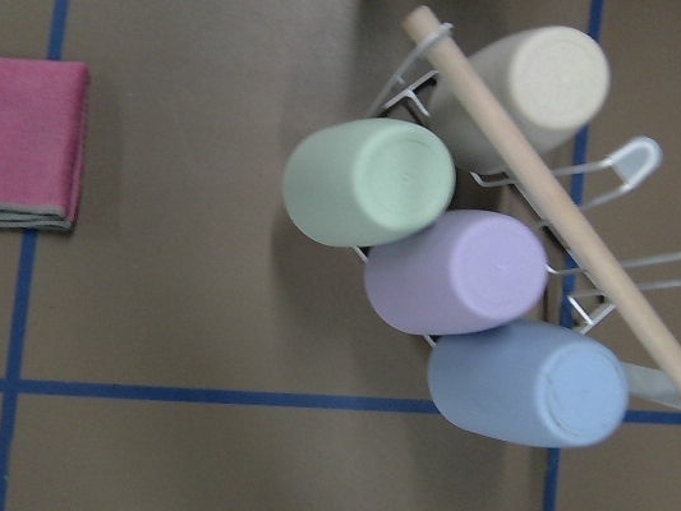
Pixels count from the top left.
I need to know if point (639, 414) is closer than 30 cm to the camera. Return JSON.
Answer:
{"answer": false}
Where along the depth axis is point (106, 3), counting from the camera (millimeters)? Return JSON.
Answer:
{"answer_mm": 421}
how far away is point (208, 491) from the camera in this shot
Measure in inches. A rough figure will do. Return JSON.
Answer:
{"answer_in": 17}
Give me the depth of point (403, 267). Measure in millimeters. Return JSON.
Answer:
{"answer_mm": 323}
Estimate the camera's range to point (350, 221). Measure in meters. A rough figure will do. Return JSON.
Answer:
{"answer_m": 0.30}
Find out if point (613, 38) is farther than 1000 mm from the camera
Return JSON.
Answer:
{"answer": false}
